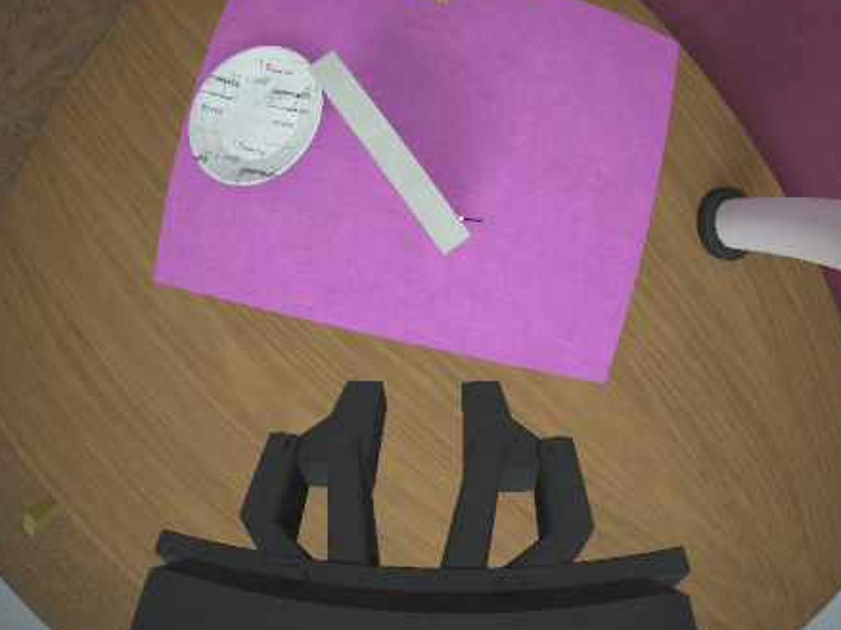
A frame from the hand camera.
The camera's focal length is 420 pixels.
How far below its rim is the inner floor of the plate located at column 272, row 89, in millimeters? 17mm
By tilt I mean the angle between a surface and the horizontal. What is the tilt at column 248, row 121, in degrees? 0 deg
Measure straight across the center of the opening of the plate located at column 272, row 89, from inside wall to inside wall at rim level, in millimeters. 151mm
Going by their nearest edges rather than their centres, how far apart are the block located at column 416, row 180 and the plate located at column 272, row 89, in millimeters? 16mm
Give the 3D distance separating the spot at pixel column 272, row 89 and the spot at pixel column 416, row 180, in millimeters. 245mm
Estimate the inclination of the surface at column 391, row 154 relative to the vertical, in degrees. 90 deg
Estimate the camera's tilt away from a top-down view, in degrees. 10 deg
